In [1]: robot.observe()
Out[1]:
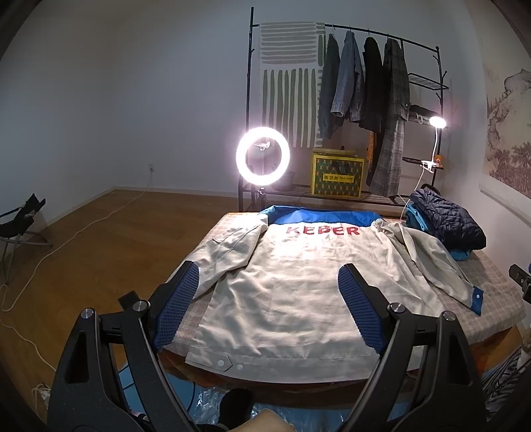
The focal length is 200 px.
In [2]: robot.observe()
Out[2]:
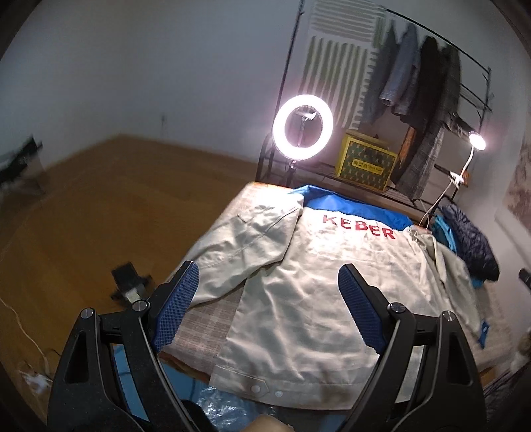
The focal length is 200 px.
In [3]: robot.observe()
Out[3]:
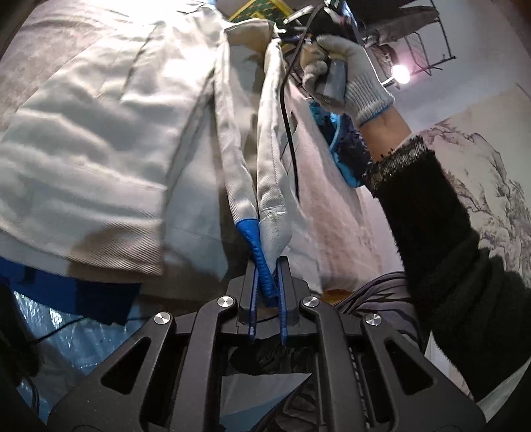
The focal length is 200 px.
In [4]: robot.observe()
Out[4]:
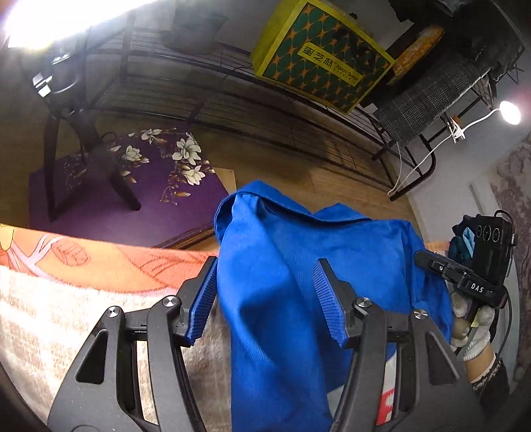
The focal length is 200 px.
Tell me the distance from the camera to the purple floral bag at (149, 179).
26.5 cm
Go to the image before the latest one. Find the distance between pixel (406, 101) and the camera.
130.1 cm
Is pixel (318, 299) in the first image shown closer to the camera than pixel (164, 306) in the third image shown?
nope
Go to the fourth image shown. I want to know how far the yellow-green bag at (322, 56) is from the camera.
40.1 cm
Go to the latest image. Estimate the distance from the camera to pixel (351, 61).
41.2 cm
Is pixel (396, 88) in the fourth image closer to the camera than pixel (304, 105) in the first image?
yep
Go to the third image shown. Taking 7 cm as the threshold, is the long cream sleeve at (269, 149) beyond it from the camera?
yep
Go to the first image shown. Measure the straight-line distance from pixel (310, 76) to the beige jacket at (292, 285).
119.1 cm
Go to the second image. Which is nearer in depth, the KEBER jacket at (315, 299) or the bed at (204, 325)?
the bed
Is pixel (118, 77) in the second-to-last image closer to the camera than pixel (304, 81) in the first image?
yep
